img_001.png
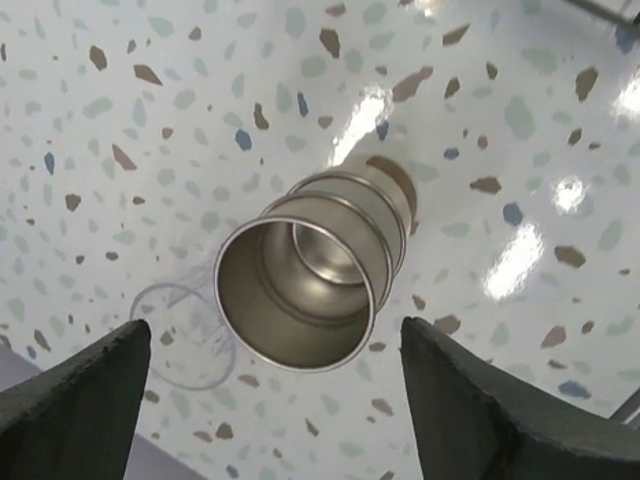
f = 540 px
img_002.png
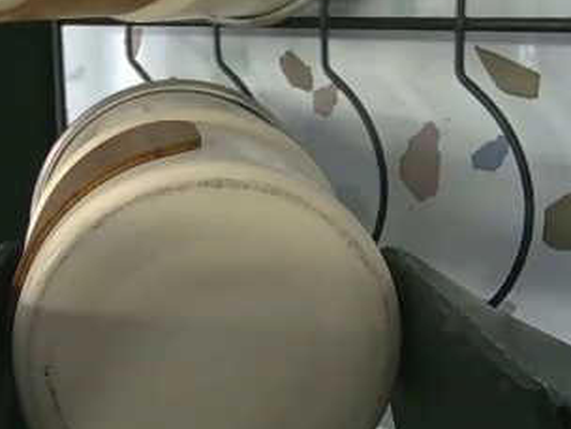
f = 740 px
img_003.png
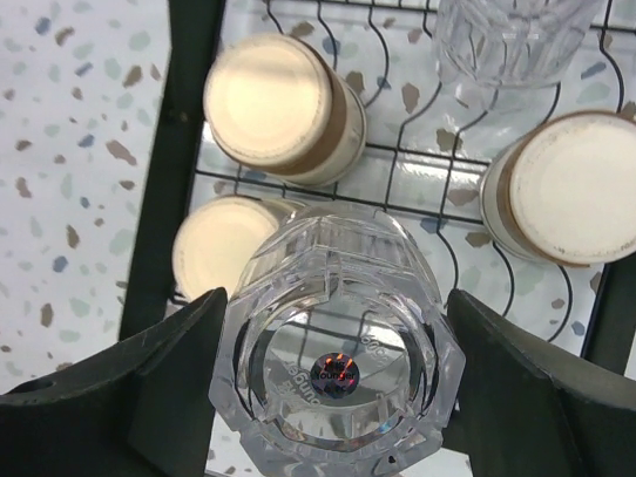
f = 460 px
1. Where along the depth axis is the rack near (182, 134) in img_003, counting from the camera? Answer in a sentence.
Relative to the camera, the rack near (182, 134) in img_003 sits at a depth of 30.7 centimetres.
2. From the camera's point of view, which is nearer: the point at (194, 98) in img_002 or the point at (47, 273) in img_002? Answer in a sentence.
Out of the point at (194, 98) in img_002 and the point at (47, 273) in img_002, closest to the camera is the point at (47, 273) in img_002.
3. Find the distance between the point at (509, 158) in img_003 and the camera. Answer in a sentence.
From the lens, the point at (509, 158) in img_003 is about 21.6 centimetres away.
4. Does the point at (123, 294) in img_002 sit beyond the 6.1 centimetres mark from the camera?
Yep
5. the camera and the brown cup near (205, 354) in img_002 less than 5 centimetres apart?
Nope
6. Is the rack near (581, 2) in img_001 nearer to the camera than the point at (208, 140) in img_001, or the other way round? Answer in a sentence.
Of the point at (208, 140) in img_001 and the rack near (581, 2) in img_001, the one in front from the camera's view is the rack near (581, 2) in img_001.
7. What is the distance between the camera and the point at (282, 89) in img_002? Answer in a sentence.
From where the picture was taken, the point at (282, 89) in img_002 is about 22.0 centimetres away.
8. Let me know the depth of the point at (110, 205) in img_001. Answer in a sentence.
Along the camera's viewing axis, the point at (110, 205) in img_001 is 45.3 centimetres out.
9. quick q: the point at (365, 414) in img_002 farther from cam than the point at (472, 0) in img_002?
Nope
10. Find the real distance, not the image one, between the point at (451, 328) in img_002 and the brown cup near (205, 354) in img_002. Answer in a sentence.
Between the point at (451, 328) in img_002 and the brown cup near (205, 354) in img_002, the distance is 3.7 centimetres.
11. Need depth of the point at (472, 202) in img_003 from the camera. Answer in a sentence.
Measured from the camera, the point at (472, 202) in img_003 is 30.6 centimetres away.
